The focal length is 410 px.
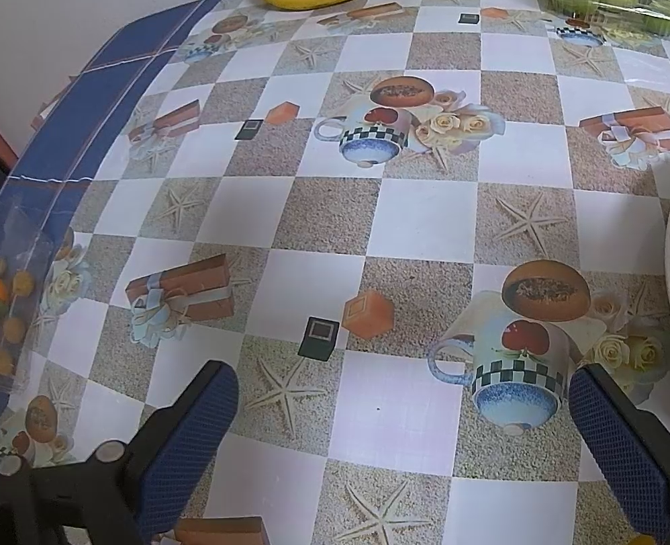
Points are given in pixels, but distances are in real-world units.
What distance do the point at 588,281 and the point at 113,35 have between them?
82.2 cm

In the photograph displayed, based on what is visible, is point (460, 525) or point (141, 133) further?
point (141, 133)

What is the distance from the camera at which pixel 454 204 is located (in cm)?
25.7

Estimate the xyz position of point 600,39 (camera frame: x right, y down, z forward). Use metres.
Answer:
(0.252, -0.228, 0.294)

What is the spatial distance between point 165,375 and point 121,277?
3.95 inches

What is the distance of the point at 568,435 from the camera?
0.583 ft

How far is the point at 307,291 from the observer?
0.26 meters

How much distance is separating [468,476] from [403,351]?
0.08 metres

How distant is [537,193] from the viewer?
244 millimetres

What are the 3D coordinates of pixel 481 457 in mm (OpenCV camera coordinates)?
(71, 96, 187)

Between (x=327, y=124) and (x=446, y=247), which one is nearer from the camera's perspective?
(x=446, y=247)

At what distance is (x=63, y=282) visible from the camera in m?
0.33

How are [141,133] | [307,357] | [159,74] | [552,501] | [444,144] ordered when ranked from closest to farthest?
[552,501]
[307,357]
[444,144]
[141,133]
[159,74]

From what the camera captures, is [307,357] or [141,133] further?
[141,133]

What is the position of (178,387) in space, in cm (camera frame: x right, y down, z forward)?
(-10.4, 7.5, 25.0)

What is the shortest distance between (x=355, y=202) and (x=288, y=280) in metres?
0.07

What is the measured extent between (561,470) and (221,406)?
172mm

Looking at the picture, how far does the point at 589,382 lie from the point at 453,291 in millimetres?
144

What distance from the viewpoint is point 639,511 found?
0.06 meters

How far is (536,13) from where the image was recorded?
33.2 cm

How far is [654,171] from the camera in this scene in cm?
22.4

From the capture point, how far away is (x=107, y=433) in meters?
0.25

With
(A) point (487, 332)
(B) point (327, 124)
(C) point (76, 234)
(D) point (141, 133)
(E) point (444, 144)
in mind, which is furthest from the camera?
(D) point (141, 133)
